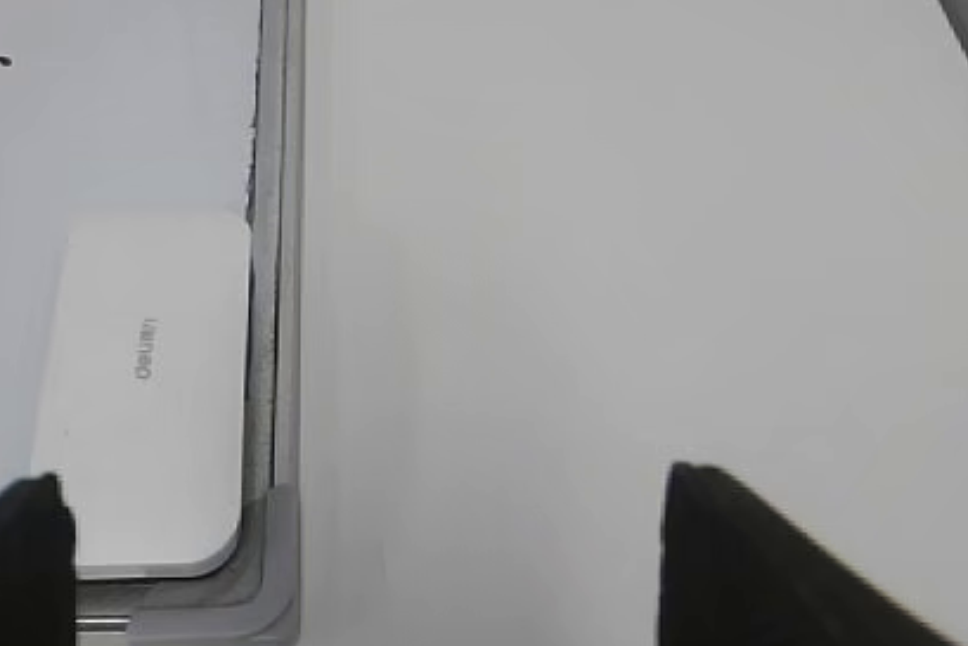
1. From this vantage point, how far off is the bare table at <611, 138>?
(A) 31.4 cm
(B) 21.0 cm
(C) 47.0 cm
C
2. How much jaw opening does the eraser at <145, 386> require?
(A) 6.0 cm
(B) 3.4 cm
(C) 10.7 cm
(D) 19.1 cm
A
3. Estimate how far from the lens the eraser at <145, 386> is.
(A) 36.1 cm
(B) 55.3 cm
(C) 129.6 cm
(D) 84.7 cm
A
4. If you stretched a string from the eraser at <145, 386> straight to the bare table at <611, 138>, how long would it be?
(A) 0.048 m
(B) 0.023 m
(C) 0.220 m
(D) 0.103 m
C
